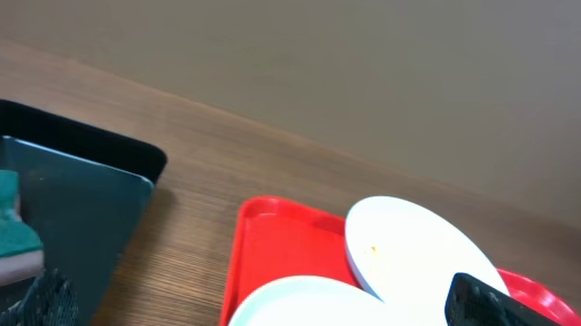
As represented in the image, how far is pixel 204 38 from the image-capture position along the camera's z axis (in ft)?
1.79

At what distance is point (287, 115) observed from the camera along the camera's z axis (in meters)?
0.61

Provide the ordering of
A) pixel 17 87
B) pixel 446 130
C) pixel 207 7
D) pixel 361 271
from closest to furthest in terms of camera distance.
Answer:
pixel 361 271 → pixel 17 87 → pixel 207 7 → pixel 446 130

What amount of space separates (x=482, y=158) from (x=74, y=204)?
2.077 ft

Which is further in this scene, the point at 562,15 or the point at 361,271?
the point at 562,15

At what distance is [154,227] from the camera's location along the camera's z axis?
331mm

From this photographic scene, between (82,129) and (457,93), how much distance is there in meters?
0.54

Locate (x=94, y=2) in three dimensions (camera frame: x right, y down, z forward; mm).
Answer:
(-281, -230, 510)

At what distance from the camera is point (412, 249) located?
0.44 m

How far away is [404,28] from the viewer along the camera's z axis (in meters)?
0.55

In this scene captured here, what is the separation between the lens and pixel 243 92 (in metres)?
0.59

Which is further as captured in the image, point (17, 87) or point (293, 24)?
point (293, 24)

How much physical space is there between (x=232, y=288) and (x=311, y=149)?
0.33m

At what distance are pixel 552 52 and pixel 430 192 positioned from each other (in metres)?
0.27

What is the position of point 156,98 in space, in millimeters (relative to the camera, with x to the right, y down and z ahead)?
(-202, -98, 548)

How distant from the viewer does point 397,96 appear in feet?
1.98

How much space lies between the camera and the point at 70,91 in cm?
47.2

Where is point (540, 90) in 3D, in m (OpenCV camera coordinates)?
(0.388, -0.114, 0.608)

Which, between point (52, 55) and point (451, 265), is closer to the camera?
point (451, 265)

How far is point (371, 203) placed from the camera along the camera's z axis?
0.44 metres

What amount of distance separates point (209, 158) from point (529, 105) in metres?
0.51

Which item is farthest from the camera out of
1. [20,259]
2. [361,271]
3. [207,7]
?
[207,7]

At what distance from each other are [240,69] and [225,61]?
0.03m
